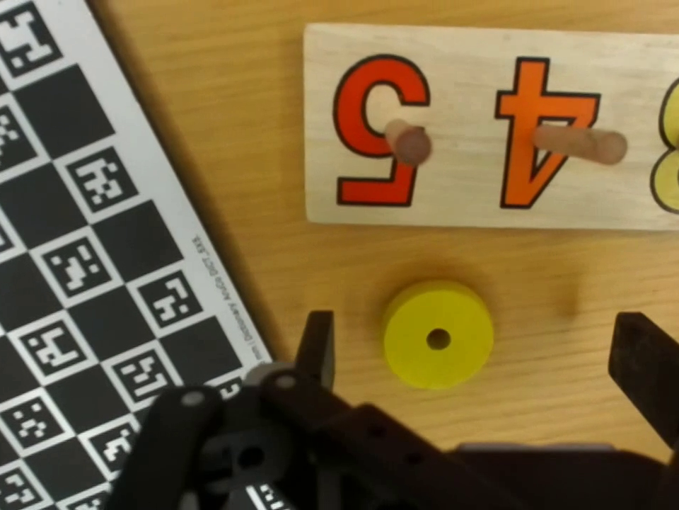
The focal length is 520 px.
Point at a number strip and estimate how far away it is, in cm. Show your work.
Pixel: (460, 178)
Endpoints: (562, 228), (568, 32)
Size in pixels = sqrt((568 - 562)**2 + (228 - 32)**2) = 196 px
Real size ~ 5.4 cm
Depth = focal length * real size / size in pixels = 520 * 5.4 / 196 = 14.3 cm
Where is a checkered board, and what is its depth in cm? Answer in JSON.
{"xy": [71, 234], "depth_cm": 15.2}
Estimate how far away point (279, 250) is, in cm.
16.5
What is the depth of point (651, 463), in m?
0.093
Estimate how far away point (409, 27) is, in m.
0.135
